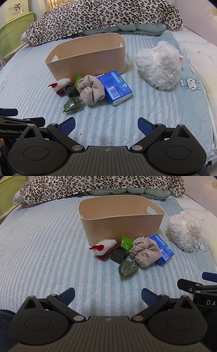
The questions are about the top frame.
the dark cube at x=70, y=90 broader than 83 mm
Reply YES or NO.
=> NO.
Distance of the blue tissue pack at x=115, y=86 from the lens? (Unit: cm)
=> ~28 cm.
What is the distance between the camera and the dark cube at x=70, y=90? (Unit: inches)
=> ~11 in.
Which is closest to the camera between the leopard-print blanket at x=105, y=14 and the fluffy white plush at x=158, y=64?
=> The fluffy white plush.
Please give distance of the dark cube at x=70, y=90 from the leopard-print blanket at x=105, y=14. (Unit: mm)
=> ~606 mm.
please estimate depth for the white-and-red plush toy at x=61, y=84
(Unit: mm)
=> ~307 mm.
